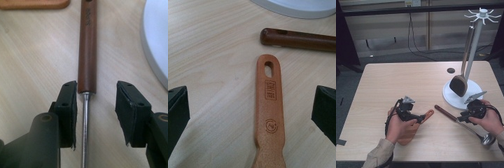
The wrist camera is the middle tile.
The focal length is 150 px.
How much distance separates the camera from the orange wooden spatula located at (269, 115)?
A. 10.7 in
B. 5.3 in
B.
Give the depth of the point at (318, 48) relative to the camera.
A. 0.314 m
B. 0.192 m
B.
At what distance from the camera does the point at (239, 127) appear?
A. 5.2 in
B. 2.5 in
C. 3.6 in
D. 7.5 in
A.
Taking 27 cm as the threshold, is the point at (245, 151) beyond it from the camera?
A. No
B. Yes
A.
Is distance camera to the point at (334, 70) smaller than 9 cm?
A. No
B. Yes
A.
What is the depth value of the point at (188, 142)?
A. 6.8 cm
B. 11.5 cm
B.
